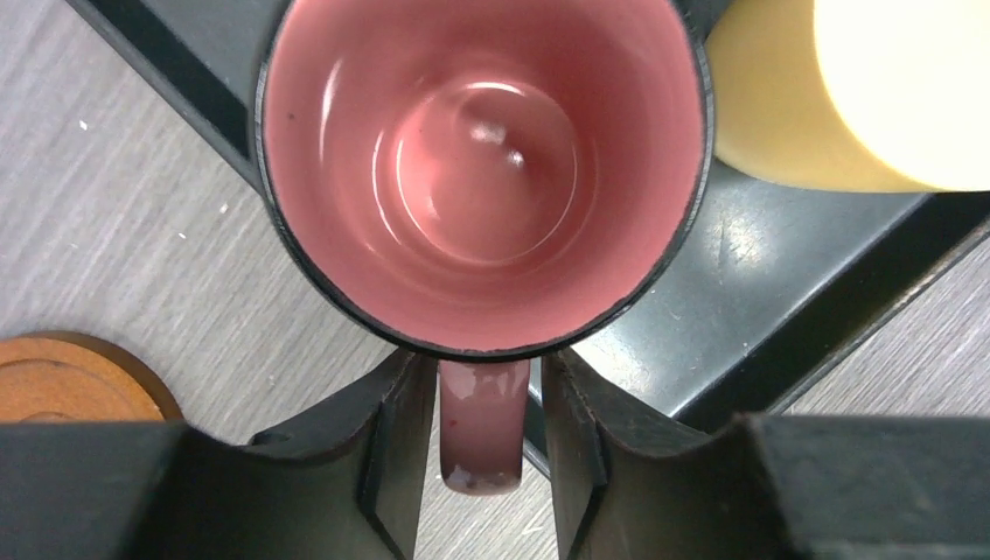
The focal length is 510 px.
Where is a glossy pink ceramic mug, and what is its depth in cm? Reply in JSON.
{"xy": [482, 131], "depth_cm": 11.6}
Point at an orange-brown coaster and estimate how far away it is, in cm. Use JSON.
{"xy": [74, 379], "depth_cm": 21.2}
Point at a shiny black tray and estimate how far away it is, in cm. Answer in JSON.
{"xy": [802, 263], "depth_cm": 21.7}
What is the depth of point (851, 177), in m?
0.125
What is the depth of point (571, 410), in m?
0.090
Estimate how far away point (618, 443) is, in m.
0.068
